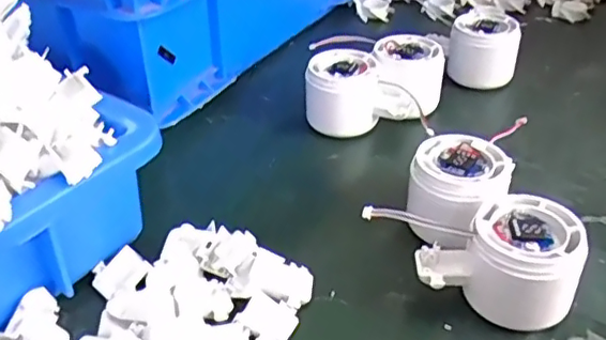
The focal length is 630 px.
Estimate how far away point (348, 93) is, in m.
0.468
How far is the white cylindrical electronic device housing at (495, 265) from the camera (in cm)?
33.8
